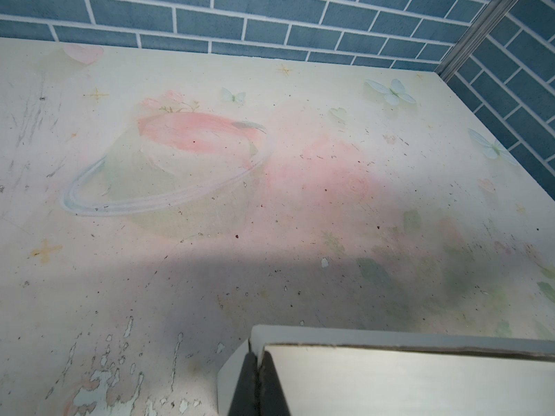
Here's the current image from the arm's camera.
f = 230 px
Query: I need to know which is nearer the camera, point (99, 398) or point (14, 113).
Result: Point (99, 398)
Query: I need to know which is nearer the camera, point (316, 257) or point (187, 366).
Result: Point (187, 366)
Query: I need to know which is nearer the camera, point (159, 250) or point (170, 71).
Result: Point (159, 250)
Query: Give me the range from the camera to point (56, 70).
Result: 31.5 centimeters
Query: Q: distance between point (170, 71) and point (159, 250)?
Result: 29.7 centimeters
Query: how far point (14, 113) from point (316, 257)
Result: 40.2 centimeters
